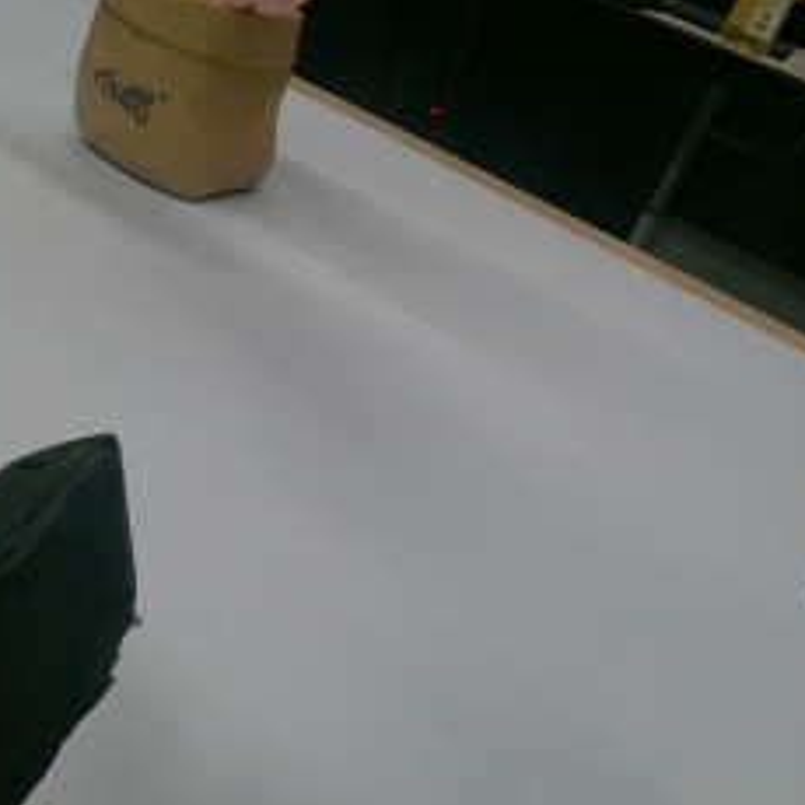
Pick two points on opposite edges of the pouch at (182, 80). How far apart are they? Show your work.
Real size ≈ 8.0 cm
Opposite edges: (83, 56), (280, 104)
Apparent size = √((280 - 83)² + (104 - 56)²) = 203 px
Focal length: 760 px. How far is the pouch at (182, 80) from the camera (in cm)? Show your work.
Distance from the camera = focal length · real size / apparent size = 760 · 8.0 / 203 = 30.0 cm
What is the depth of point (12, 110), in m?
0.336
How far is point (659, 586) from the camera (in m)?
0.215
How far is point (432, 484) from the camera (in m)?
0.218
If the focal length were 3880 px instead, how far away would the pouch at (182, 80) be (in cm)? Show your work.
Distance from the camera = focal length · real size / apparent size = 3880 · 8.0 / 203 = 152.9 cm
